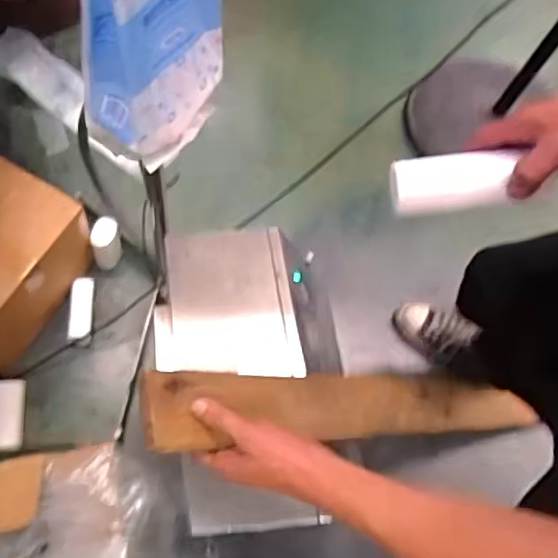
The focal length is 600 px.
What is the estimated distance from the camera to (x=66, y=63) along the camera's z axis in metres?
1.50

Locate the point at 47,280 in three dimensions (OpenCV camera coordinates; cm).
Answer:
(-47.9, 0.0, 118.1)

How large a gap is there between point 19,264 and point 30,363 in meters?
0.23

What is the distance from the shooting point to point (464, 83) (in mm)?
1673

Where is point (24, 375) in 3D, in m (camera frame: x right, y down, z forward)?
(-0.531, 0.197, 1.191)

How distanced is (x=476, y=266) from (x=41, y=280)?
2.619 ft

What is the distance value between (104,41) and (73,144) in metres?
1.06

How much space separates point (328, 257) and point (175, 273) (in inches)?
24.31

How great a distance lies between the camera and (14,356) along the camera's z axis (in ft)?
3.79

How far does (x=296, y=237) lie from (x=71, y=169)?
0.62m

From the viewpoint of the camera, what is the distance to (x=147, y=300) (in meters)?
1.26

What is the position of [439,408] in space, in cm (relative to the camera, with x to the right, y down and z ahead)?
(21.7, 17.9, 93.1)

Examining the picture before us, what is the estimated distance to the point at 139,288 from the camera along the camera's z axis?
1322 mm

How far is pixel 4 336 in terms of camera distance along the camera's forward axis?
3.601 feet

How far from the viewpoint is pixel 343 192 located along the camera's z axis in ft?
4.68

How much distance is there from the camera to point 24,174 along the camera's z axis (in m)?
1.15

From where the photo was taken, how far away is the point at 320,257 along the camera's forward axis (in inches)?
54.39
